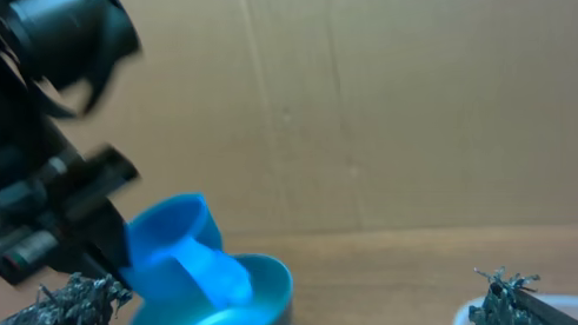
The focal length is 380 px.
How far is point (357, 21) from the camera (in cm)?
57.8
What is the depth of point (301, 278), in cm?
57.7
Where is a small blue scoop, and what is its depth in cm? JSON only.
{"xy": [180, 262], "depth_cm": 25.7}
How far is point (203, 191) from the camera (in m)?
0.781
